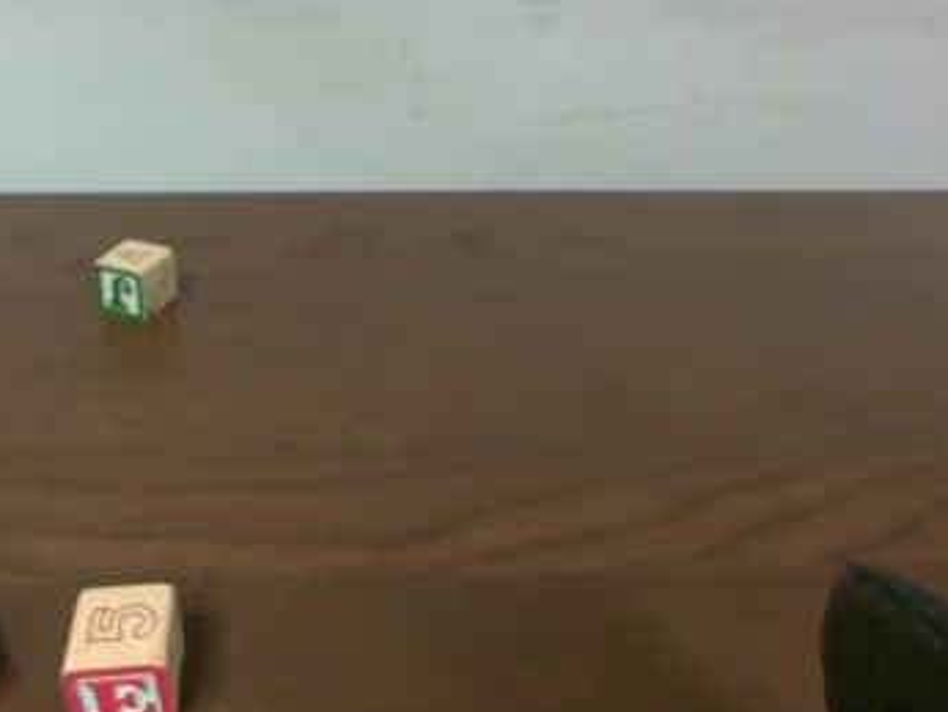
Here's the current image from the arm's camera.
forward reach from the jaw tips to the block @ [125, 639] ... 12.5 centimeters
L/R of the block @ [125, 639] w.r.t. gripper ... left
